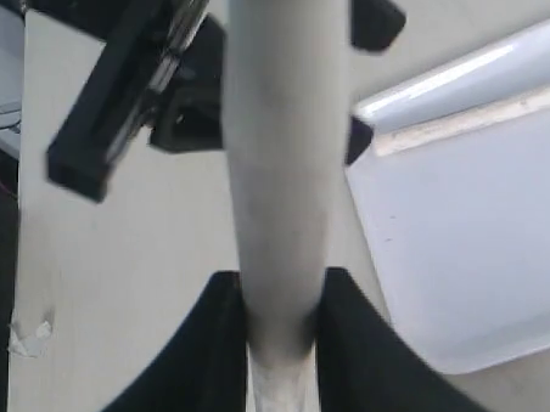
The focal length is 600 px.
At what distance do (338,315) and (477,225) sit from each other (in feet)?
0.884

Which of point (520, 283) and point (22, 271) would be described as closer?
point (520, 283)

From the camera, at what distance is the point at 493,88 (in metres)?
0.385

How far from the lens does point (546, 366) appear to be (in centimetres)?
30.1

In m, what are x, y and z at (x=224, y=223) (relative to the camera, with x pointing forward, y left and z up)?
(0.435, 0.036, -0.012)

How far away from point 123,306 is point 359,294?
361 mm

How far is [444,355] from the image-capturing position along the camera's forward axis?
31.9cm

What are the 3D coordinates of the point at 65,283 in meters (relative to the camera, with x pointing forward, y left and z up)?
(0.477, 0.164, -0.060)

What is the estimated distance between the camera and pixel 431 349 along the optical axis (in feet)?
1.066

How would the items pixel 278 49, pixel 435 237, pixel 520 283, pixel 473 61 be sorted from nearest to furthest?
1. pixel 278 49
2. pixel 520 283
3. pixel 435 237
4. pixel 473 61

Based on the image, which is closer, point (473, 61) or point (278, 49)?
point (278, 49)

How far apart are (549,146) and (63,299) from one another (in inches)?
14.09

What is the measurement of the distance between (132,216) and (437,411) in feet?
1.408

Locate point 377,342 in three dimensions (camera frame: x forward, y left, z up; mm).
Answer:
(90, -15, -20)

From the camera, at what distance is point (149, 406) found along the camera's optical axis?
7.5cm

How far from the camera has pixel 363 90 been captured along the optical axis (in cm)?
43.5

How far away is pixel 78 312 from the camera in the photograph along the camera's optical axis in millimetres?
456

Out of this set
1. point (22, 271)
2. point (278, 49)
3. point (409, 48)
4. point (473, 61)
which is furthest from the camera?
point (22, 271)

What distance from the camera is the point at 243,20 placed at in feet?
0.222

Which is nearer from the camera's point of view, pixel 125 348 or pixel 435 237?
pixel 435 237

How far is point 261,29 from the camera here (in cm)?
6.7

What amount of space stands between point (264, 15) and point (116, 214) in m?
0.443

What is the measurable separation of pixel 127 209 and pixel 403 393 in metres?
0.432
